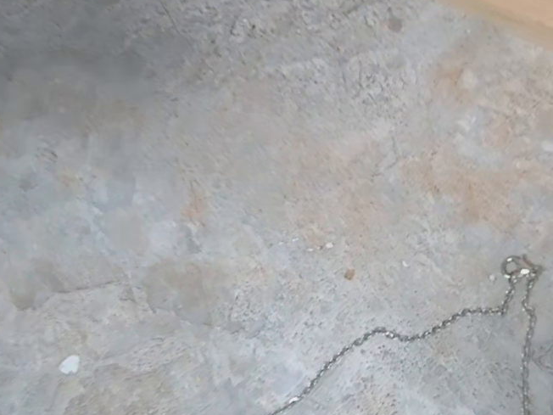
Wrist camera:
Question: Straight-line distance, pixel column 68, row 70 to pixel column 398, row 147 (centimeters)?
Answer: Just about 16.4 cm.

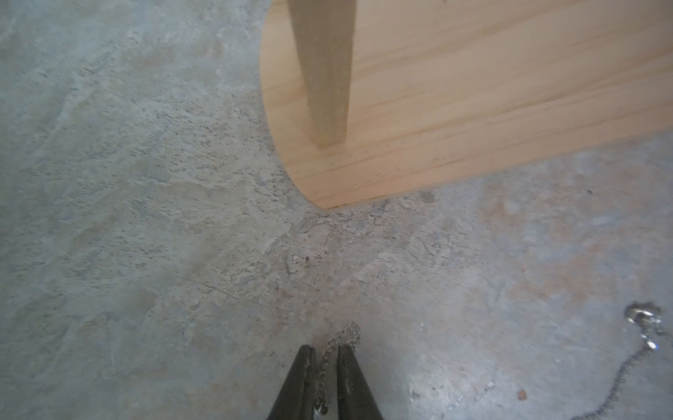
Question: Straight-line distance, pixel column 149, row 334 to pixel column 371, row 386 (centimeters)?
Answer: Just about 9.3 cm.

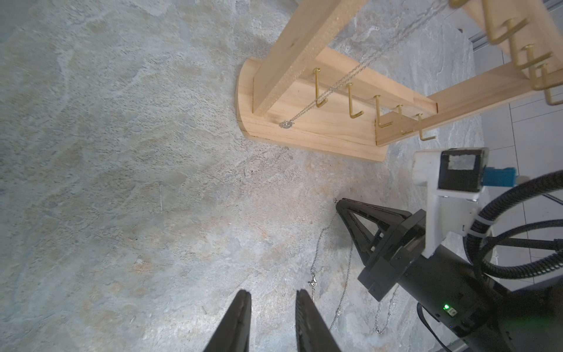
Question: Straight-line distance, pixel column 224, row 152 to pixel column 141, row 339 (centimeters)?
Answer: Just about 16.2 cm.

